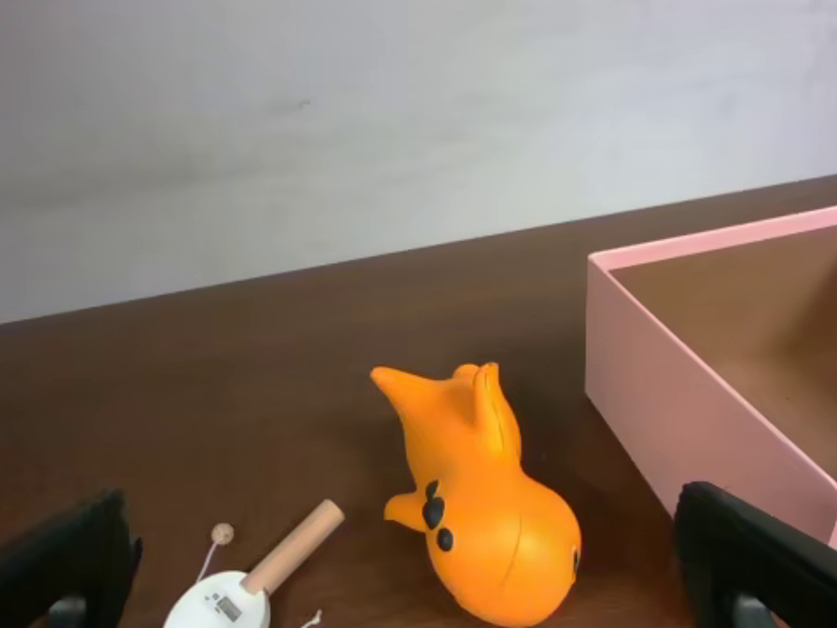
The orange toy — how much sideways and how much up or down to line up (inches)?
right 1.3 inches, then down 3.9 inches
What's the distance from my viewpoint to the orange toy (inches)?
about 8.8 inches
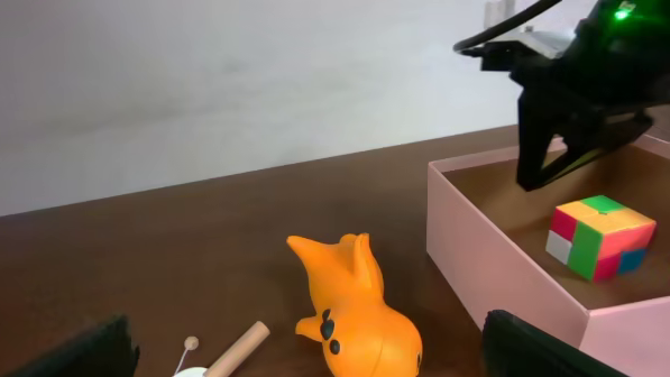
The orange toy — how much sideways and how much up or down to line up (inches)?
right 1.3 inches, then down 3.9 inches
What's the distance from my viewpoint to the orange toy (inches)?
about 8.8 inches
